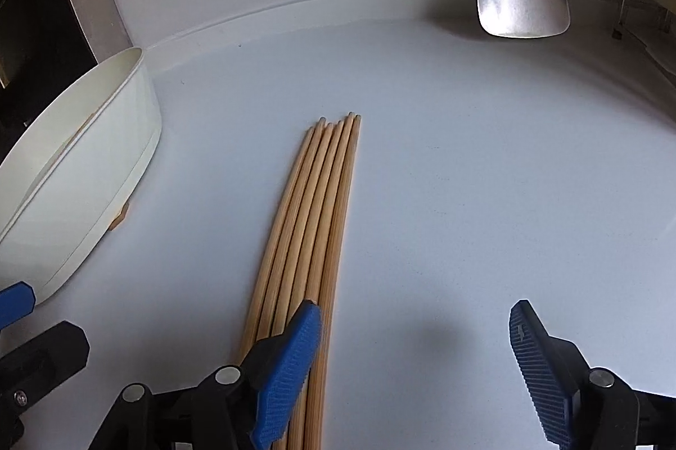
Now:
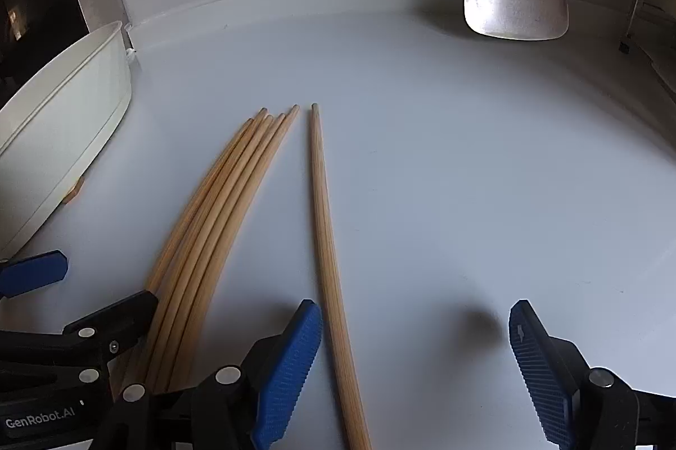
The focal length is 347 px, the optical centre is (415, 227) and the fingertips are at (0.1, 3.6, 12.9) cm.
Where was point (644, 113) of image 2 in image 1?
[642, 91]
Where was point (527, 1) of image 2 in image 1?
[532, 3]
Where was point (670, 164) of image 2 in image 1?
[669, 135]
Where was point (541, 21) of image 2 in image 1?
[546, 19]
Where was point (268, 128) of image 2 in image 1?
[331, 135]
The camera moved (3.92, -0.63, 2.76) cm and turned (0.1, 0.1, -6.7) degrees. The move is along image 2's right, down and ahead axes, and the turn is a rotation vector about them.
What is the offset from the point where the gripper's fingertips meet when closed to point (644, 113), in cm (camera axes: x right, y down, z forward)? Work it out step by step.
Same point in image 1: (642, 91)
Lens distortion: too large to triangulate
Depth by eye ≈ 21.9 cm
Right of the camera ≈ 18.1 cm
Down from the camera ≈ -9.1 cm
From the fingertips = (right, down, depth) - fingertips = (18.1, -9.1, 21.9) - (0.1, 3.6, 12.9) = (18.0, -12.7, 9.0) cm
Would closing now pinch that exact spot? no
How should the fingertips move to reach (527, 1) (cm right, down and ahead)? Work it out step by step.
Same point in image 1: (532, 3)
Lens distortion: too large to triangulate
Depth by eye ≈ 23.5 cm
Right of the camera ≈ 9.4 cm
Down from the camera ≈ -19.0 cm
From the fingertips = (right, down, depth) - fingertips = (9.4, -19.0, 23.5) - (0.1, 3.6, 12.9) = (9.3, -22.6, 10.6) cm
Would closing now pinch that exact spot? no
